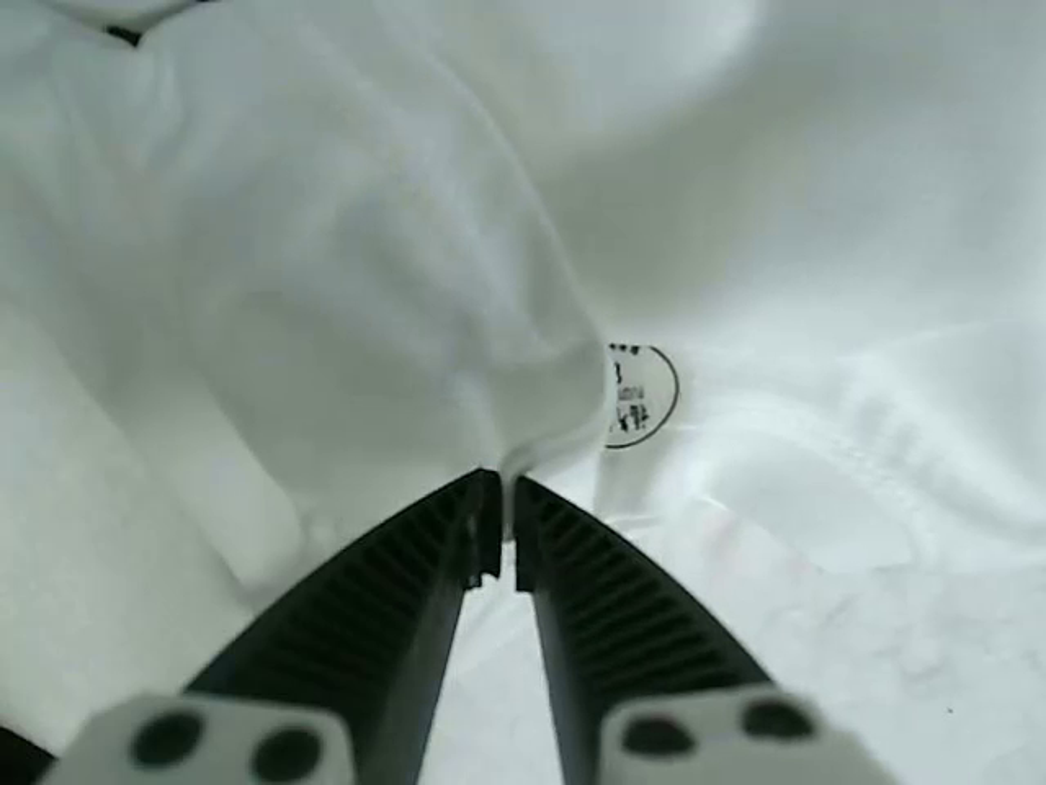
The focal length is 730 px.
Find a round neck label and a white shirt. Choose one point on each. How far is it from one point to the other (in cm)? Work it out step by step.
Round neck label: pixel (641, 396), depth ~ 15.2 cm
White shirt: pixel (327, 247), depth ~ 13.9 cm
Difference across the image ~ 6.7 cm
Depth difference = 15.2 - 13.9 = 1.3 cm
Distance = sqrt(difference across the image**2 + depth difference**2) = sqrt(6.7**2 + 1.3**2) = 6.8 cm
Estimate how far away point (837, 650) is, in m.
0.190
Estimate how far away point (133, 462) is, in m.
0.170
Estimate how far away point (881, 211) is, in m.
0.135
